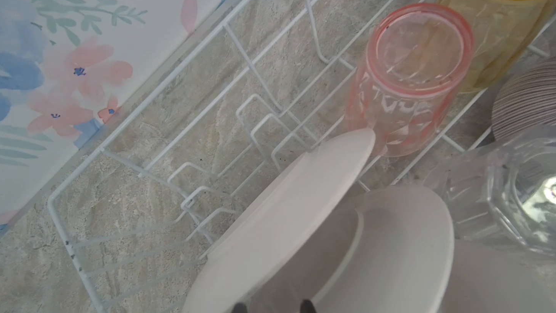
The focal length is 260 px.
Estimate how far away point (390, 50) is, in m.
0.174
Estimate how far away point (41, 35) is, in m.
0.281
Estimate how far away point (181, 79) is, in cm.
35.5
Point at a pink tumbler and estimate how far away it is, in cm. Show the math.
Position in the image: (413, 66)
Edges: (362, 59), (453, 98)
Apparent span = √((453 - 362)² + (98 - 59)²) = 99 px
Real span ≈ 6.4 cm
Distance = focal length · real span / apparent span = 260 · 6.4 / 99 = 16.8 cm
